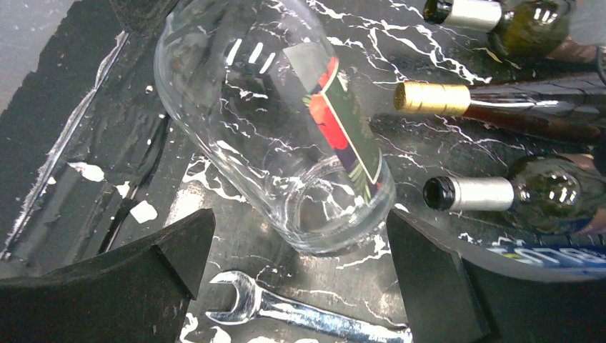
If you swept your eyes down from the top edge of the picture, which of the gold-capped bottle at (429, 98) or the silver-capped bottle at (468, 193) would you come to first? the gold-capped bottle
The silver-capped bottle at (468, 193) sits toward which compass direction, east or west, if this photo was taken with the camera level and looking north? east
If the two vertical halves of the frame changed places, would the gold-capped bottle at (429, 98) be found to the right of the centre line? no
